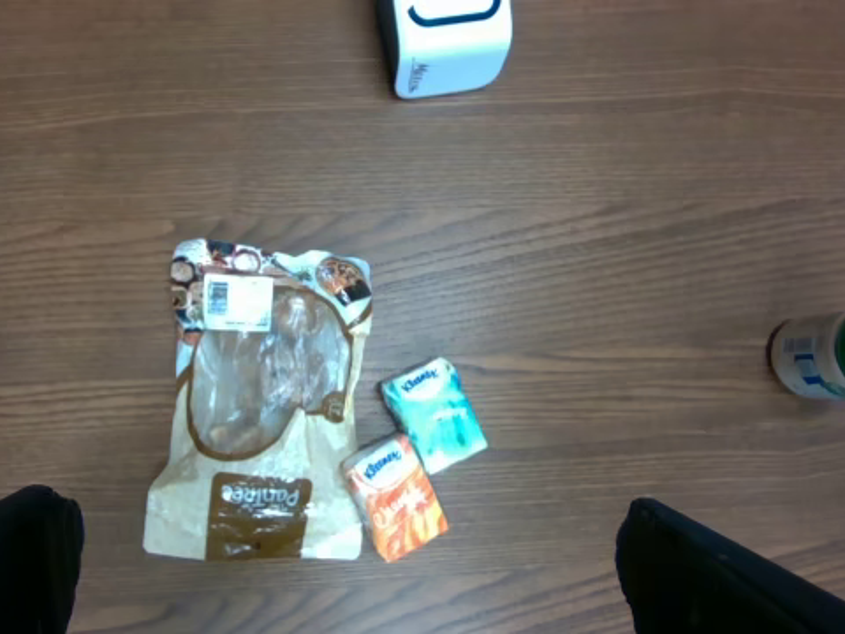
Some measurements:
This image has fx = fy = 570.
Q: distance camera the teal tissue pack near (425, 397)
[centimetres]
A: 41.3
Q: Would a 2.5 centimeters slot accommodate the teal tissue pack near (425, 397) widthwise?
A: no
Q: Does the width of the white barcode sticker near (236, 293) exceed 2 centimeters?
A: yes
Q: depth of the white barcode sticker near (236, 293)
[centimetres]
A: 41.0
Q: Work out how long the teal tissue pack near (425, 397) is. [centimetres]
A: 7.2
